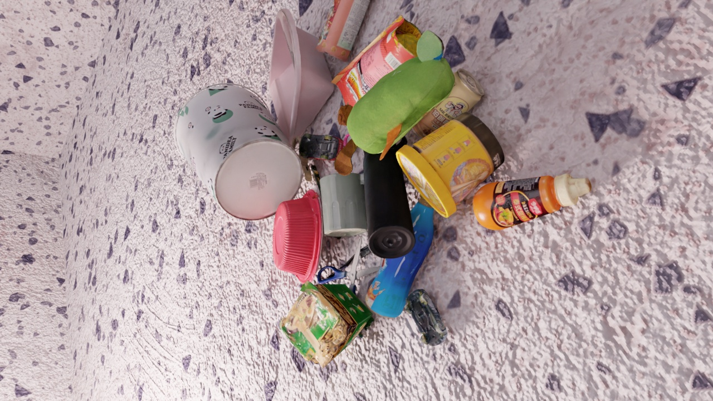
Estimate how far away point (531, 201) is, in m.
0.640
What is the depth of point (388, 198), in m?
0.776
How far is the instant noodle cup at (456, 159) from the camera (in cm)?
72.8
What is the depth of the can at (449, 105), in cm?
80.1
